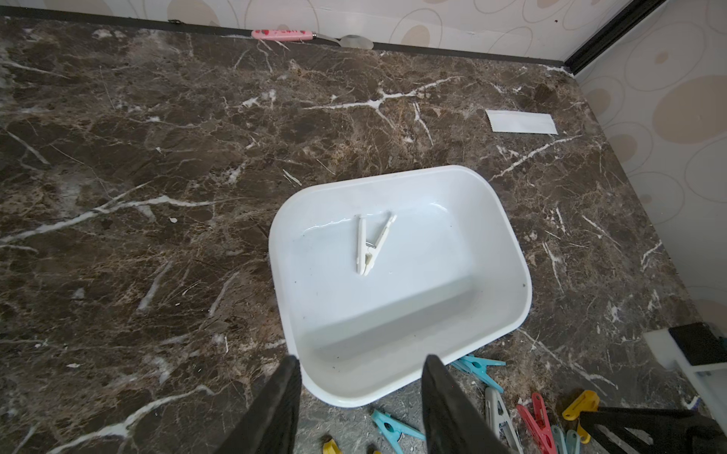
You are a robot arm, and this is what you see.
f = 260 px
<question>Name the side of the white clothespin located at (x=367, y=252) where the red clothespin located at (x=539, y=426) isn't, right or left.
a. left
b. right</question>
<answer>a</answer>
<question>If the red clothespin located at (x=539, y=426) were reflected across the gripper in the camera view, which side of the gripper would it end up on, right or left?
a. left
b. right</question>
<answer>a</answer>
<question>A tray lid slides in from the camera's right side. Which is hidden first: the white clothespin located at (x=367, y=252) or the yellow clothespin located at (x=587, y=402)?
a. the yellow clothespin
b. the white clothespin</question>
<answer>a</answer>
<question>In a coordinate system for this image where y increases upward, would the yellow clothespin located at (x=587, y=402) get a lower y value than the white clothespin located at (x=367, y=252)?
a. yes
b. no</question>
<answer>a</answer>
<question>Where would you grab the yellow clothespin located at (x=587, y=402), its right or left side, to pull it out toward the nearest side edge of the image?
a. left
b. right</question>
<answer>b</answer>
